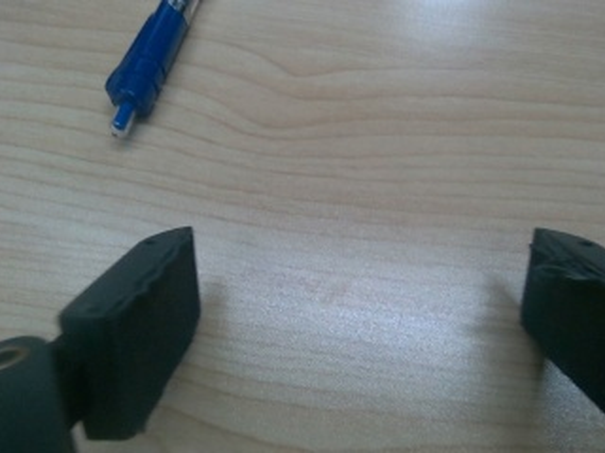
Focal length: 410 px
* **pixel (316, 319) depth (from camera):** 10.4 cm
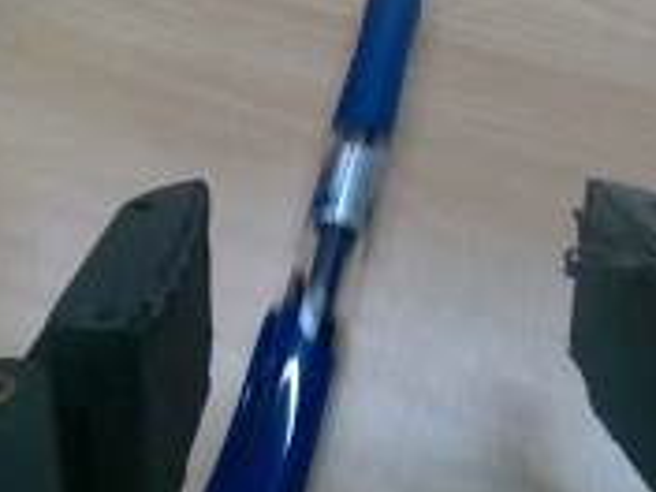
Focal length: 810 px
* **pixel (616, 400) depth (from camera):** 9.1 cm
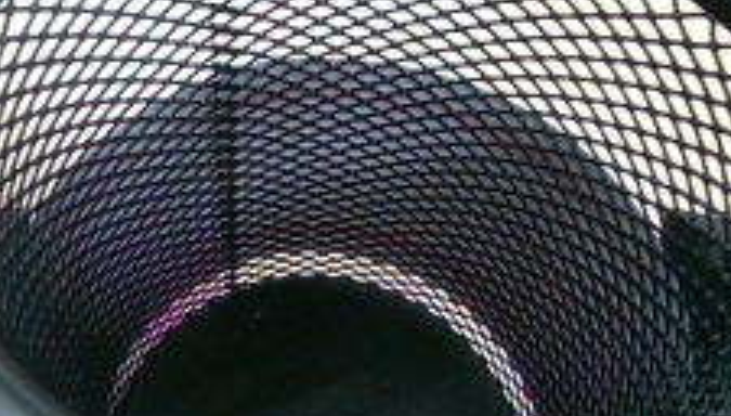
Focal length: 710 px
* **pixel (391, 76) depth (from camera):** 13.0 cm
